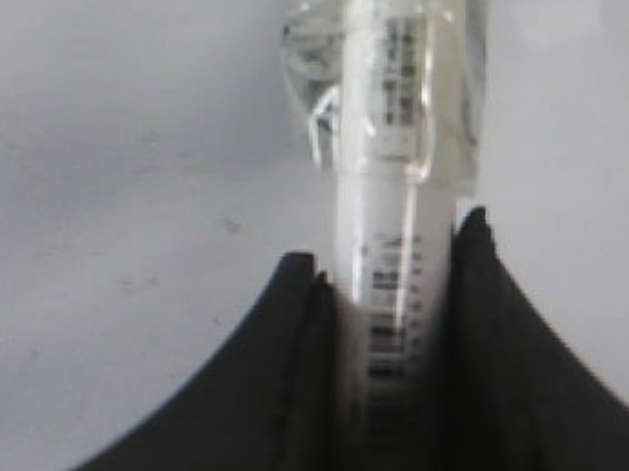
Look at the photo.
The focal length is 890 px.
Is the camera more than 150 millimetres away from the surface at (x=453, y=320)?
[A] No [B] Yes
A

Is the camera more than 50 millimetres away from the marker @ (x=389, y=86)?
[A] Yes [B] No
A

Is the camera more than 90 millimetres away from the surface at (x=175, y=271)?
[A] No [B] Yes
B

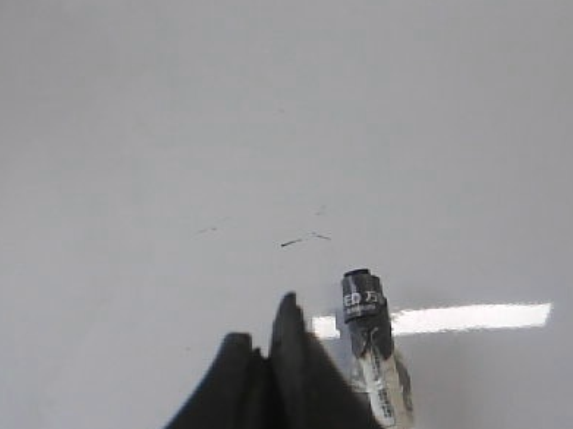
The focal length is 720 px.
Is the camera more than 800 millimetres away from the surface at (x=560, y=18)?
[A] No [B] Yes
A

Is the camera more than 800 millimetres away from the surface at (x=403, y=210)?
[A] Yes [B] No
B

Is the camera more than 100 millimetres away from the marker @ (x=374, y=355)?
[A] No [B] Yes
B

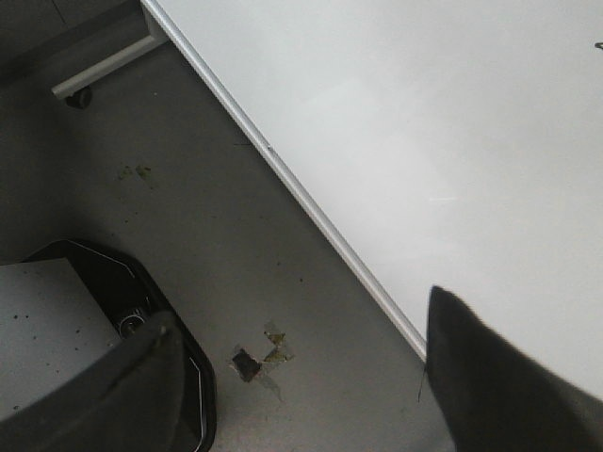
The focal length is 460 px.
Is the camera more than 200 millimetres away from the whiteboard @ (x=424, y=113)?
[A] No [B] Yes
B

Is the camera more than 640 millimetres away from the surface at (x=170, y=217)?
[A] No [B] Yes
B

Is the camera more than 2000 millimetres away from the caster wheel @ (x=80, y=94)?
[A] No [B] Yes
A

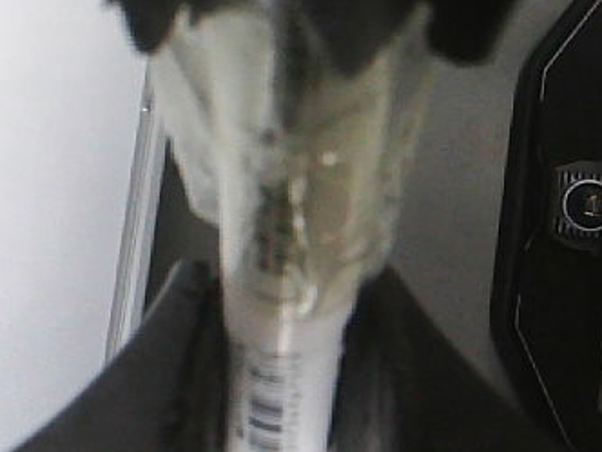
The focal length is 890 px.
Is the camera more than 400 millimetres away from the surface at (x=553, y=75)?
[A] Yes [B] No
A

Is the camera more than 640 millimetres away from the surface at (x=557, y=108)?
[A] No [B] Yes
B

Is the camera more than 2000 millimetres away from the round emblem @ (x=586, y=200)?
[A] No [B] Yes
A

